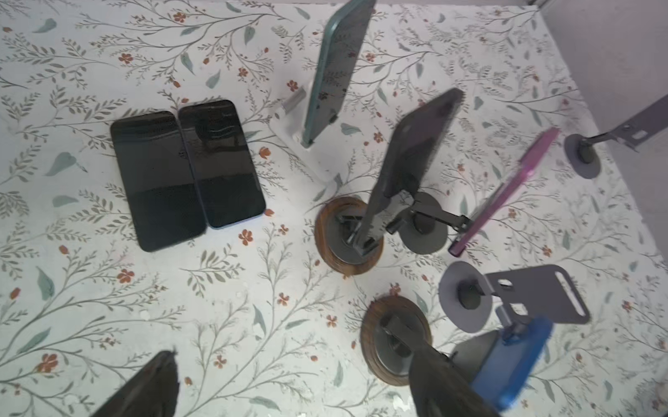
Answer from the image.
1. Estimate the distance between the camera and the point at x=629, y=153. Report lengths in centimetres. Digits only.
64.6
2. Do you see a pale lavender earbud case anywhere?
no
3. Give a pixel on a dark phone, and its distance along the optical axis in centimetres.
x=415, y=162, 23.1 cm
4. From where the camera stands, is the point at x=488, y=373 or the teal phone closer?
point at x=488, y=373
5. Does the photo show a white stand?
yes
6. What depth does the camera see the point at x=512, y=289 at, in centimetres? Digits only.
34.5
